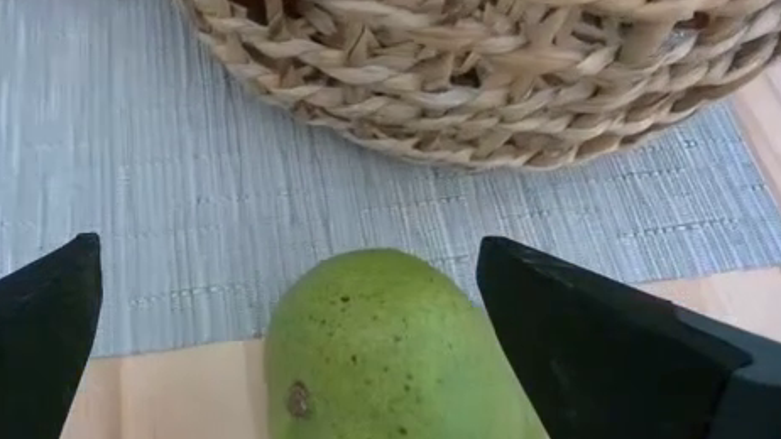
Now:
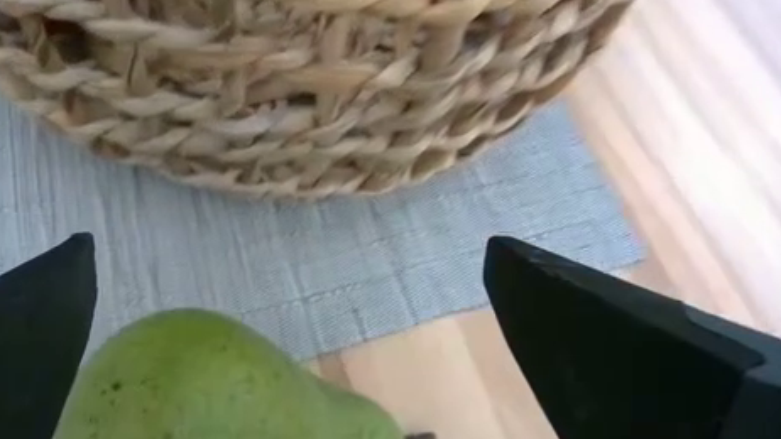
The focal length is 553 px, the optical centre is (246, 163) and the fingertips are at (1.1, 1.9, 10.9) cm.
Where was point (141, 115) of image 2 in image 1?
[350, 83]
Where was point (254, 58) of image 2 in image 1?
[469, 41]
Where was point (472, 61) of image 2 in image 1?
[668, 55]
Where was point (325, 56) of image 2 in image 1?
[535, 43]
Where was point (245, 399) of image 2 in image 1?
[453, 320]
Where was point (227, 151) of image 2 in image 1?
[418, 119]
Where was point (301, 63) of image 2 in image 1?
[510, 48]
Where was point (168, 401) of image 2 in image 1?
[394, 312]
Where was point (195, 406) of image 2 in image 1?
[418, 319]
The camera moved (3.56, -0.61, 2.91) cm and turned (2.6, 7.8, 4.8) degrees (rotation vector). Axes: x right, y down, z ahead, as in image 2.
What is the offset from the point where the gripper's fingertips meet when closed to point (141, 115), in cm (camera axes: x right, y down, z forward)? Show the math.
Same point in image 1: (350, 83)
Lens distortion: small
With the camera's turn undone = (350, 83) rotated by (-2.6, -7.8, -4.8) degrees = (267, 104)
Parallax in x = 267 - 141 = 126 px
Pixels from centre = 267 - 246 = 21 px
Depth = (focal length * move right - pixels from centre * move ahead) / parallax = (553 * 3.56 - 21 * 2.91) / 126 = (1968.68 - 61.11) / 126 = 1907.57 / 126 = 15.1 cm
Right of the camera = (x - centre x) * depth / focal length = (141 - 246) * 15.1 / 553 = -2.9 cm
Down from the camera = (y - centre y) * depth / focal length = (115 - 163) * 15.1 / 553 = -1.3 cm
Offset = (right, down, depth) - fingertips = (-2.9, -1.3, 15.1) - (1.1, 1.9, 10.9) = (-4.0, -3.2, 4.2) cm
Between the fingers? no
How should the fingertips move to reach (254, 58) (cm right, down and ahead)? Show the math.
Same point in image 1: (469, 41)
Lens distortion: small
With the camera's turn undone = (469, 41) rotated by (-2.6, -7.8, -4.8) degrees = (375, 57)
Parallax in x = 375 - 254 = 121 px
Pixels from centre = 375 - 246 = 129 px
Depth = (focal length * move right - pixels from centre * move ahead) / parallax = (553 * 3.56 - 129 * 2.91) / 121 = (1968.68 - 375.39) / 121 = 1593.29 / 121 = 13.2 cm
Right of the camera = (x - centre x) * depth / focal length = (254 - 246) * 13.2 / 553 = 0.2 cm
Down from the camera = (y - centre y) * depth / focal length = (58 - 163) * 13.2 / 553 = -2.5 cm
Offset = (right, down, depth) - fingertips = (0.2, -2.5, 13.2) - (1.1, 1.9, 10.9) = (-0.9, -4.4, 2.3) cm
Between the fingers? no
